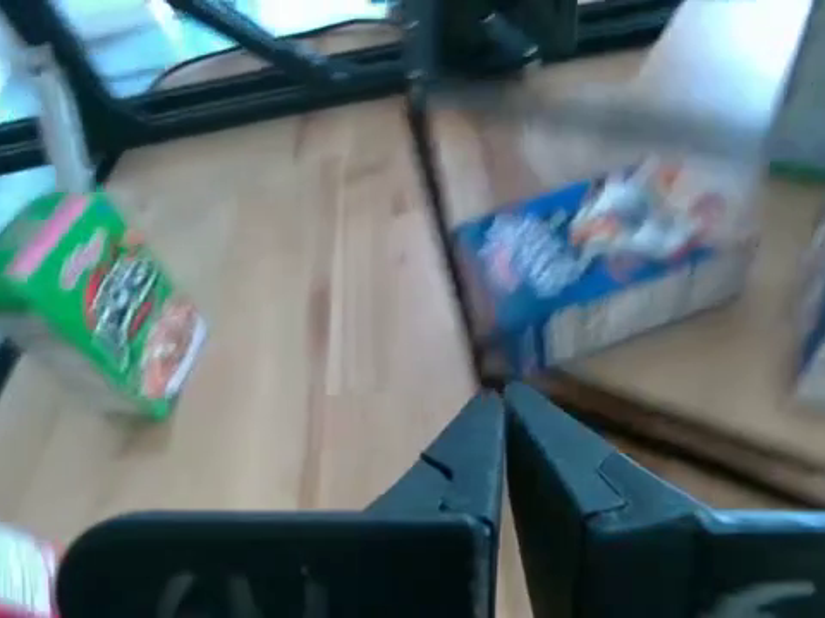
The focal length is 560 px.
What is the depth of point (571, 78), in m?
0.506
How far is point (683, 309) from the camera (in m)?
0.260
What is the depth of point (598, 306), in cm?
23.8
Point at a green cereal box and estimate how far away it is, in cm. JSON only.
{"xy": [67, 282], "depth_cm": 26.9}
